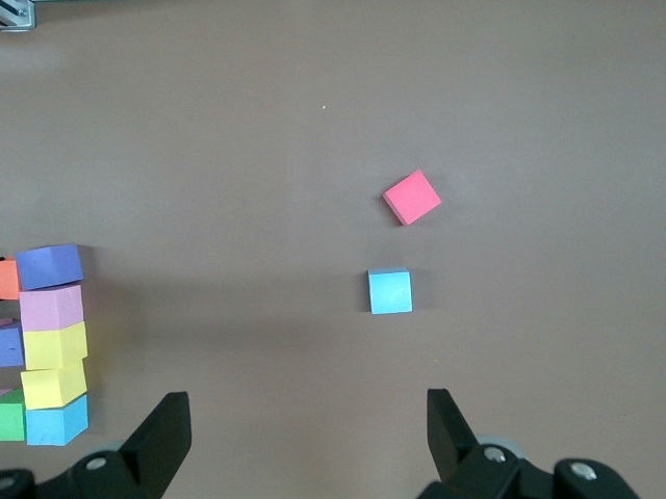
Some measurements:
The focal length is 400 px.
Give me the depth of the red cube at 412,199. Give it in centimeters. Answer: 58.4 centimeters
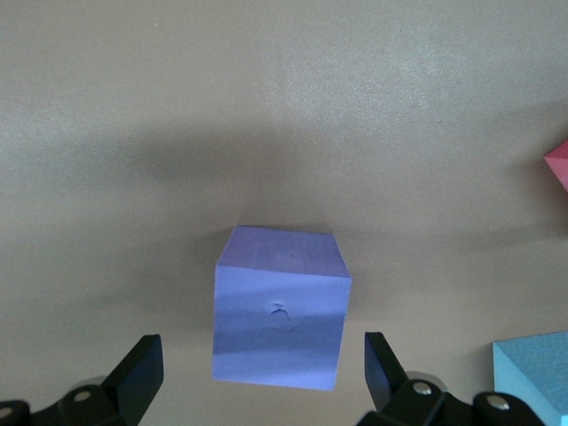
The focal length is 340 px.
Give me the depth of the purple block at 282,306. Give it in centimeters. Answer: 15.3 centimeters
